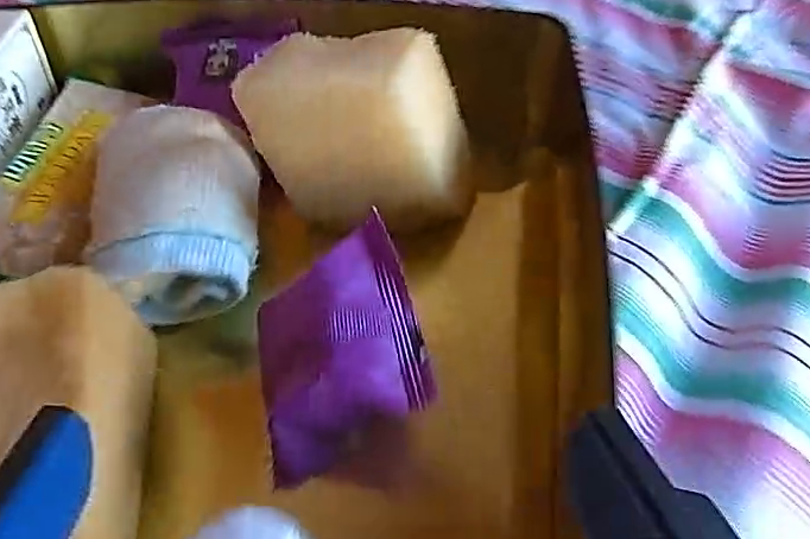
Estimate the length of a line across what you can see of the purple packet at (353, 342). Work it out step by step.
Physical span ≈ 4.1 cm
Opposite edges: (261, 371), (415, 324)
Apparent span = √((415 - 261)² + (371 - 324)²) = 161 px
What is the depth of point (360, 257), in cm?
18.3
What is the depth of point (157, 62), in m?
0.297
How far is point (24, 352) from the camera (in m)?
0.174
